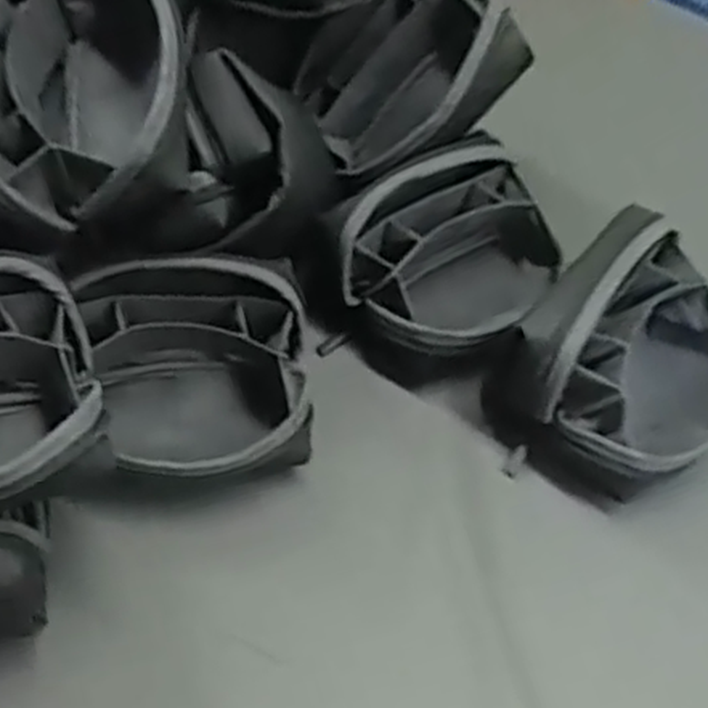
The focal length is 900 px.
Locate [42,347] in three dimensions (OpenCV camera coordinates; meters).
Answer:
(-0.176, -0.004, 0.498)

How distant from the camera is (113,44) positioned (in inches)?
25.39

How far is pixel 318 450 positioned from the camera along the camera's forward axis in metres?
0.615

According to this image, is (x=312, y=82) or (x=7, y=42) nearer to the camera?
(x=7, y=42)

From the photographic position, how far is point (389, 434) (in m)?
0.630

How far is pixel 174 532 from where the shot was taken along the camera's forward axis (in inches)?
22.90

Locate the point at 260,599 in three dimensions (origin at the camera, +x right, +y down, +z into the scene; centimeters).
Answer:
(-5.9, 15.6, 55.4)

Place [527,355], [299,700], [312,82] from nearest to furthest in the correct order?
[299,700] < [527,355] < [312,82]

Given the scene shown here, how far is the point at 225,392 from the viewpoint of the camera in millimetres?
639

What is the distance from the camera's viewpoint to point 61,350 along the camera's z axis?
0.495 m

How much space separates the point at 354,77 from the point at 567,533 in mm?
391

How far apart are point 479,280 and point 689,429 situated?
20.8 cm

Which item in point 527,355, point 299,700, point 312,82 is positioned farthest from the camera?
point 312,82

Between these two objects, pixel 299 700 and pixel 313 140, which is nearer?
pixel 299 700

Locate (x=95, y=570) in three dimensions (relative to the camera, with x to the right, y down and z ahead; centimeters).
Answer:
(-16.8, 14.0, 55.9)

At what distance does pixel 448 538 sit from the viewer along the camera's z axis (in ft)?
1.927

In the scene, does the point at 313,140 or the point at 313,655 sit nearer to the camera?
the point at 313,655

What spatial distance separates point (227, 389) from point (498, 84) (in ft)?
1.014

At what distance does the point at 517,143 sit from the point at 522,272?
0.323 m

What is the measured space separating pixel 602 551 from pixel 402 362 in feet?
0.677

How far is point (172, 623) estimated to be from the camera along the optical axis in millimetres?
542

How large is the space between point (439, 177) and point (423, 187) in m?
0.014

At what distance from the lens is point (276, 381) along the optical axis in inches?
24.85
